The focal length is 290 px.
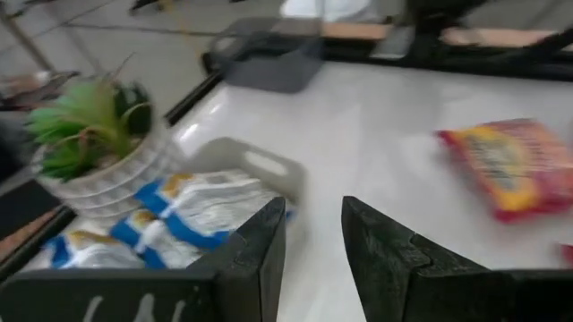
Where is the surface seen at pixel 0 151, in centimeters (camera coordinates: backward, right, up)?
(-189.8, -190.5, 7.9)

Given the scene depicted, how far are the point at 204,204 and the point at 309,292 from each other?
13.4cm

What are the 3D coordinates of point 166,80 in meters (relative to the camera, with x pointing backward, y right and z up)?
(-2.412, -1.025, 0.698)

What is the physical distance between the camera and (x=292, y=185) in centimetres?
32.1

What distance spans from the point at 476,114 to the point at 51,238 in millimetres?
608

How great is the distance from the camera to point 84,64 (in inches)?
114.11

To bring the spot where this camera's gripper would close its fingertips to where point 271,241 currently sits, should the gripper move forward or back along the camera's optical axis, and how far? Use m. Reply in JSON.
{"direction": "back", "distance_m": 0.038}

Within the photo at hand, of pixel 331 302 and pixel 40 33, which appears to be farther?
pixel 40 33

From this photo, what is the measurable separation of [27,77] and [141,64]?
97.3 centimetres

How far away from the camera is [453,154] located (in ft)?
1.19

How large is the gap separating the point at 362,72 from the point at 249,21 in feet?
0.91

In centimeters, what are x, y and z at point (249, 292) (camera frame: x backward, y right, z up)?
(-5.2, -0.7, -2.3)

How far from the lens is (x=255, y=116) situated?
498 mm

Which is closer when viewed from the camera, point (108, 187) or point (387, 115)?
point (108, 187)

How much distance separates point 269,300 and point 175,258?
189 millimetres

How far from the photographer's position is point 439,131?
0.37 meters

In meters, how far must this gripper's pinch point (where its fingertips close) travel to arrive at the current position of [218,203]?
0.17

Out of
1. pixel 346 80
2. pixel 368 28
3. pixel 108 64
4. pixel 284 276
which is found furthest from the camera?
pixel 108 64

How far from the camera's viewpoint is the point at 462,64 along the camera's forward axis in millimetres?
480

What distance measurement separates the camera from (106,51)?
305.3 centimetres

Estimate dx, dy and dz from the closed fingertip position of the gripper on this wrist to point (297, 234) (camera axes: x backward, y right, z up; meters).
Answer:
(-0.191, -0.001, -0.055)

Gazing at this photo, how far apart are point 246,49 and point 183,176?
44.3 centimetres

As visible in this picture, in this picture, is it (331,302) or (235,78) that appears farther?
(235,78)

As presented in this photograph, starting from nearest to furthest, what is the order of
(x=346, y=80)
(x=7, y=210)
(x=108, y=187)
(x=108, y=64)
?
(x=108, y=187)
(x=346, y=80)
(x=7, y=210)
(x=108, y=64)

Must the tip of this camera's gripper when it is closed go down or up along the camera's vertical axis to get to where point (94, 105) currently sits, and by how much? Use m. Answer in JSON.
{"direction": "up", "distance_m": 0.074}

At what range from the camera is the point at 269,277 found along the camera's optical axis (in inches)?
2.74

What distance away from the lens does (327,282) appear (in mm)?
287
